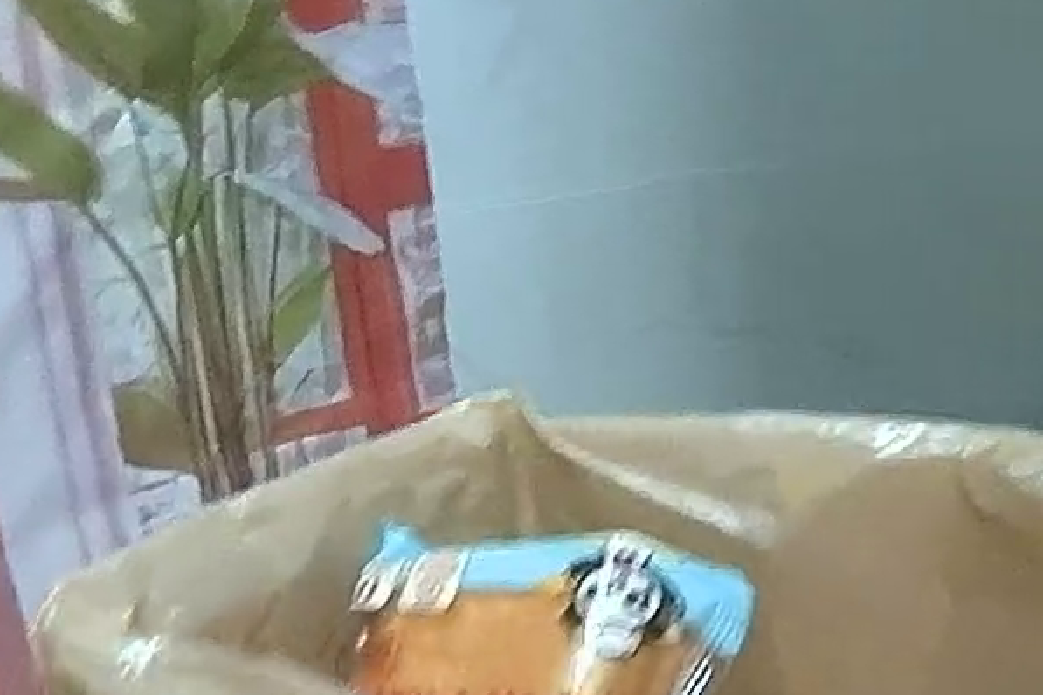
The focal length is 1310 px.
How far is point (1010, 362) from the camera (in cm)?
139.4
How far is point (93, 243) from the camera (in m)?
0.678
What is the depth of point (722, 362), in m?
1.299
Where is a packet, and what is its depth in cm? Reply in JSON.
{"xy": [552, 639], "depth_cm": 30.6}
